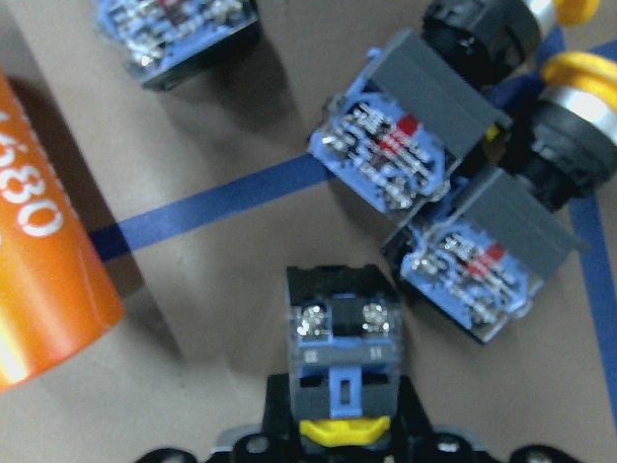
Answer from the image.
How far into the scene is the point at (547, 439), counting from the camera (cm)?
17.4 cm.
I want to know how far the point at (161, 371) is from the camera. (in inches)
6.1 in.
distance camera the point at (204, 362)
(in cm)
15.6 cm.
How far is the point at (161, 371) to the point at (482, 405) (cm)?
11.3 cm.
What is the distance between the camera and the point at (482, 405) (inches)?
6.6 in.
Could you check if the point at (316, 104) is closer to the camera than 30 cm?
Yes.
